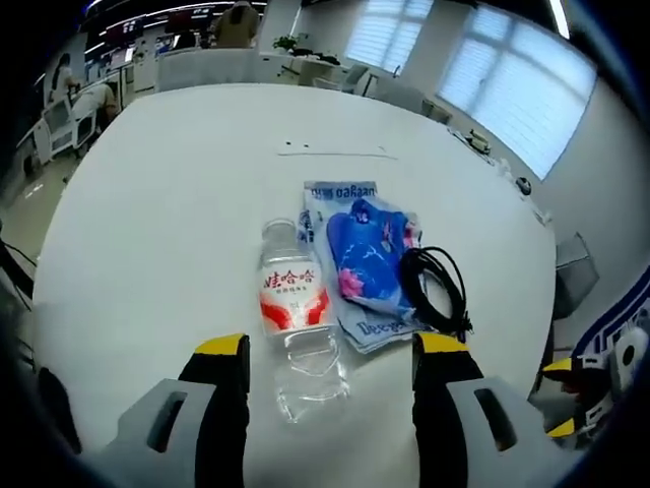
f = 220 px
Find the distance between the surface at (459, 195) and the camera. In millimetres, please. Close to 461 millimetres.
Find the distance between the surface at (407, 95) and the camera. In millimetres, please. Close to 1218 millimetres.
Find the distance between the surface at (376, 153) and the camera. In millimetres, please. Close to 444 millimetres.
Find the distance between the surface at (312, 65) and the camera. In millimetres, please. Close to 2435 millimetres.
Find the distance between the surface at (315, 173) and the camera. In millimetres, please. Close to 325 millimetres.
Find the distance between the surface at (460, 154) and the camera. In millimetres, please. Close to 799 millimetres.
